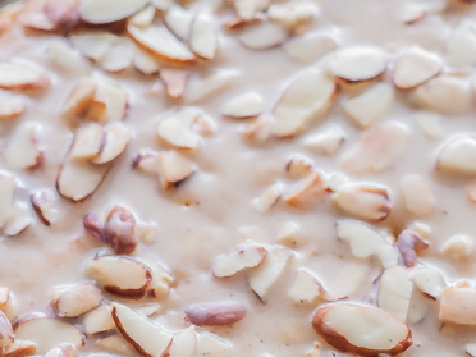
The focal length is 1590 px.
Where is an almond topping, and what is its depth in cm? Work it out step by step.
Pixel: (361, 329)
Endpoints: (312, 317), (411, 341)
Size in pixels = √((411 - 312)² + (341 - 317)²) = 102 px
True size ≈ 2.2 cm
Distance = focal length · true size / size in pixels = 1590 · 2.2 / 102 = 34.3 cm
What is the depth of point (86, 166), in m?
0.368
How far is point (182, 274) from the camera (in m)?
0.356
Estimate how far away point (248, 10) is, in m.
0.391
